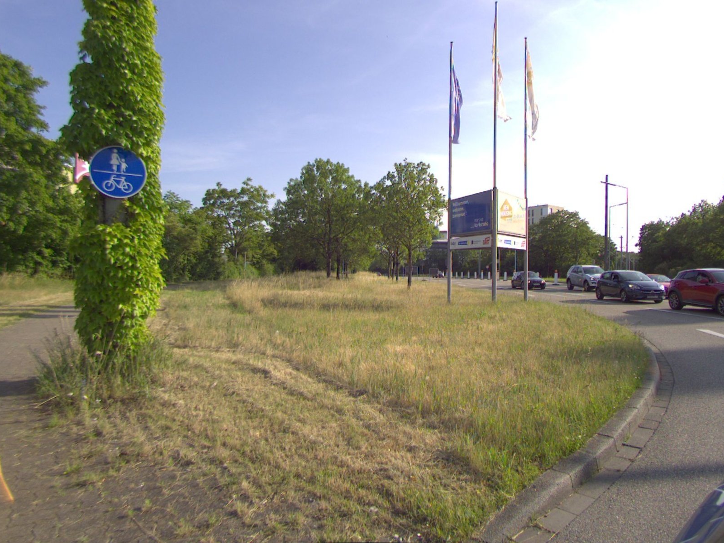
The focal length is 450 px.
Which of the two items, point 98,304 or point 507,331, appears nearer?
point 507,331

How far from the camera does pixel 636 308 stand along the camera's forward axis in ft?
54.6

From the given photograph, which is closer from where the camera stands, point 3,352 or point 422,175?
point 3,352

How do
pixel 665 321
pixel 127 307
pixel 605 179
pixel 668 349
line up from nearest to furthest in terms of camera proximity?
pixel 668 349 → pixel 665 321 → pixel 127 307 → pixel 605 179

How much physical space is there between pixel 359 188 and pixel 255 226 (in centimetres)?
2869

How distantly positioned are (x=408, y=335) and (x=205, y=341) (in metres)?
3.62

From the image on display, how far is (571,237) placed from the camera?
79.1 metres

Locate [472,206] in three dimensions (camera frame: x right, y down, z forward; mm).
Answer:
(4456, -2508, 17988)

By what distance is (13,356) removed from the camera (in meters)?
6.91

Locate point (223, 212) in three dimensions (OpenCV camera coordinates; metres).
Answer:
(-16.75, -6.89, 54.60)

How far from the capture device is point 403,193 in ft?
110

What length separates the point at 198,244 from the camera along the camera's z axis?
135 feet

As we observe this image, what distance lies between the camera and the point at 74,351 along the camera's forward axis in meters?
5.38

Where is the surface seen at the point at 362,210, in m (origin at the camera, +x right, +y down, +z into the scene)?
(0.05, -4.35, 32.99)

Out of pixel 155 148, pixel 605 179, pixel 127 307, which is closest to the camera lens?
pixel 155 148

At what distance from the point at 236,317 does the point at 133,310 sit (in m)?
4.86

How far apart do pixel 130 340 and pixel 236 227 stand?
45882 mm

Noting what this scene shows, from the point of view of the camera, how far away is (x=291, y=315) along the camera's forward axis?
35.9 ft

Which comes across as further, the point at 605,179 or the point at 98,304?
the point at 605,179

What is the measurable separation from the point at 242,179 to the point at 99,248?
90.0 feet

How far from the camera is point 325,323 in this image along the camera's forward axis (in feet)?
30.8

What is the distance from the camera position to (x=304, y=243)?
4345cm

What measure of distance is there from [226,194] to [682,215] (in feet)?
220
